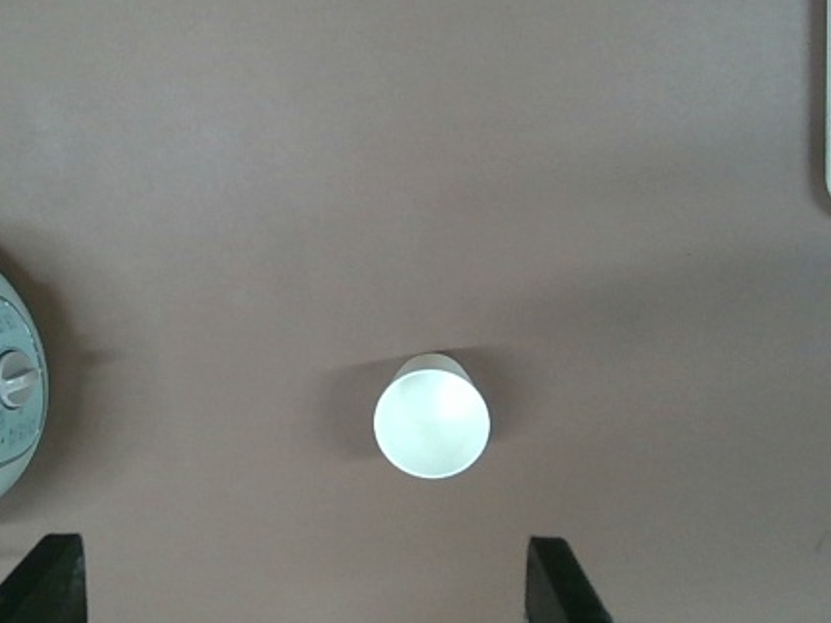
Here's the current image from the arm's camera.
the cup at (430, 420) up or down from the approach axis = down
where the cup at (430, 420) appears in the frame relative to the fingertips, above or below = above
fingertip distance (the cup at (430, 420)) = 0.34 m
